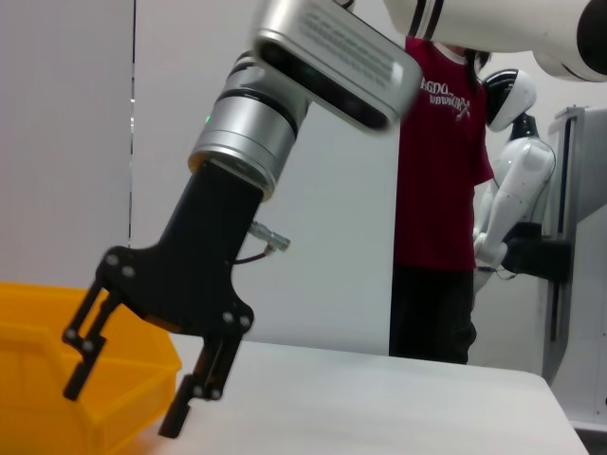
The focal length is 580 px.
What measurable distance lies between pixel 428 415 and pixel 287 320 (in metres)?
0.304

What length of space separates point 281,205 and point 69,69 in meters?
0.361

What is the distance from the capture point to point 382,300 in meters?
0.820

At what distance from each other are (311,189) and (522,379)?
0.371m

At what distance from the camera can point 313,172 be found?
0.829 meters

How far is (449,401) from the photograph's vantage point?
0.630 meters

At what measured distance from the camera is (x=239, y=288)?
86.1cm

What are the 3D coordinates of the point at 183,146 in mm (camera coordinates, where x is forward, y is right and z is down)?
(865, -170, -125)

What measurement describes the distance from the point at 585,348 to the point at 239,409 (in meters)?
1.635

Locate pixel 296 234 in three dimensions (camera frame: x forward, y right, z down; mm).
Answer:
(839, -2, 7)

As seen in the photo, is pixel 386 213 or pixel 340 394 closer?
pixel 340 394

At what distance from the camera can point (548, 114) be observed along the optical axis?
7.682ft

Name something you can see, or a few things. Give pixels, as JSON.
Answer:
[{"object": "red shirt", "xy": [436, 190]}]

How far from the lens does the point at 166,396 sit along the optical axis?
499 mm

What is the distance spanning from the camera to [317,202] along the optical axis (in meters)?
0.830

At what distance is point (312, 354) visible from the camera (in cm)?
78.7

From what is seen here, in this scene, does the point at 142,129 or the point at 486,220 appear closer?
the point at 142,129

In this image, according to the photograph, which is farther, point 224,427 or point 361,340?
point 361,340
